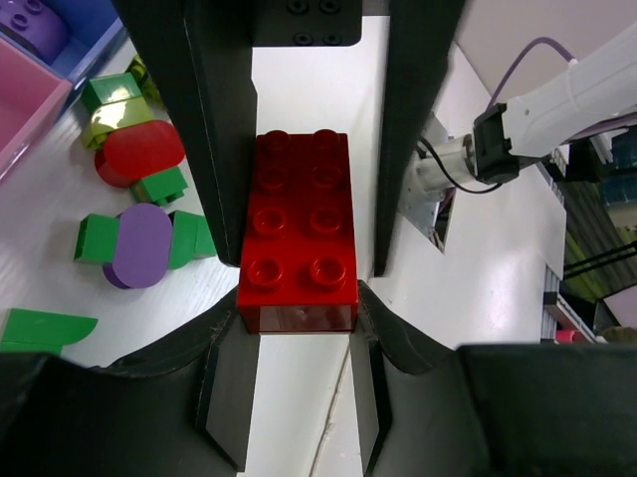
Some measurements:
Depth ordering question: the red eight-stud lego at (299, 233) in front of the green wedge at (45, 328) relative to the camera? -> Yes.
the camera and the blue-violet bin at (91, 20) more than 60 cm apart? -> No.
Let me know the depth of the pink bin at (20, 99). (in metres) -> Approximately 0.256 m.
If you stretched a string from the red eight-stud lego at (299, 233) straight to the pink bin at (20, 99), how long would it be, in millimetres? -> That's roughly 259 mm.
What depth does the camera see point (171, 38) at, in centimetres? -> Somewhere near 8.4 cm.
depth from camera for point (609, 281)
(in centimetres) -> 386.9 cm or so.
